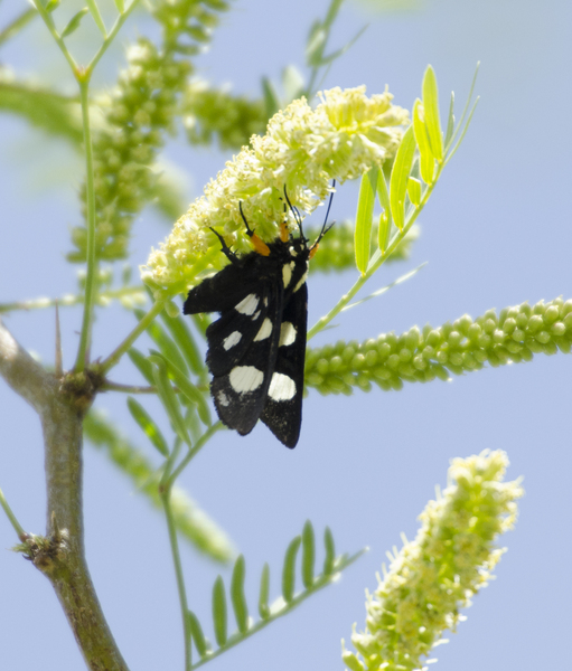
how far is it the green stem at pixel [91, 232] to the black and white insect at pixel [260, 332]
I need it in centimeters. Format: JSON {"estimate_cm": 2.2}
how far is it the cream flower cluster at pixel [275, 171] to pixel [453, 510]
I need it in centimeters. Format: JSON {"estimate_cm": 4.0}
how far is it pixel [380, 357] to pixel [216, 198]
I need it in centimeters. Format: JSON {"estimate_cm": 2.3}
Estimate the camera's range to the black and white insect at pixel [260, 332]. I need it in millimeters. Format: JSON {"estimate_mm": 129}
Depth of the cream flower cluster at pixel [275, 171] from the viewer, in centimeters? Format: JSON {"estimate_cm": 11.1}
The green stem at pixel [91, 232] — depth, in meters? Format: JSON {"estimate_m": 0.118}
